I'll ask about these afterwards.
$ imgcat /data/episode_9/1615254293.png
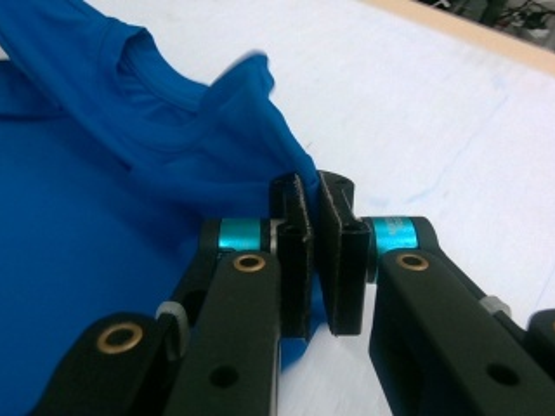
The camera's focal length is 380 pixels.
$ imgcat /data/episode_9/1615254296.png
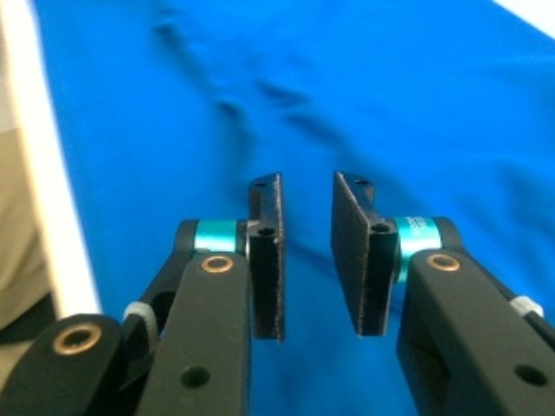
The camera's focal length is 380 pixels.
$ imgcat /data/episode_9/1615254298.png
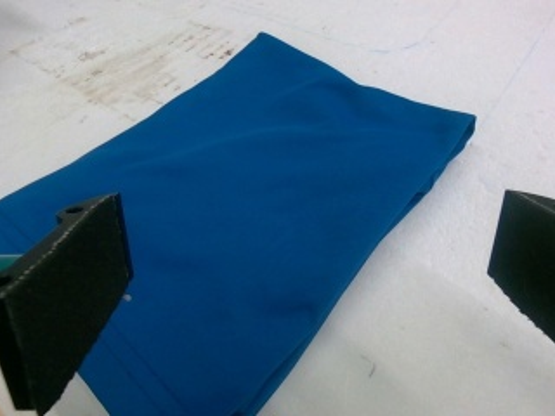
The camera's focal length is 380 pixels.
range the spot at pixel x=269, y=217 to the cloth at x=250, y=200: 15mm
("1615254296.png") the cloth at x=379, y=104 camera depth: 204mm
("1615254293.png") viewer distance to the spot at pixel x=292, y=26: 330mm
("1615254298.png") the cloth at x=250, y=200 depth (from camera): 193mm
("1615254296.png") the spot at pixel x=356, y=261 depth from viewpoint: 90mm
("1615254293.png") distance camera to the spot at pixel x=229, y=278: 70mm
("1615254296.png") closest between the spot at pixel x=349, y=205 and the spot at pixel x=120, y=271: the spot at pixel x=349, y=205
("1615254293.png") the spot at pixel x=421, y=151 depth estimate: 235mm
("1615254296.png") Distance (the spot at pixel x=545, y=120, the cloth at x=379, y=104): 83mm
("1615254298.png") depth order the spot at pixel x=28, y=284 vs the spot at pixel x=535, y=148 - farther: the spot at pixel x=535, y=148
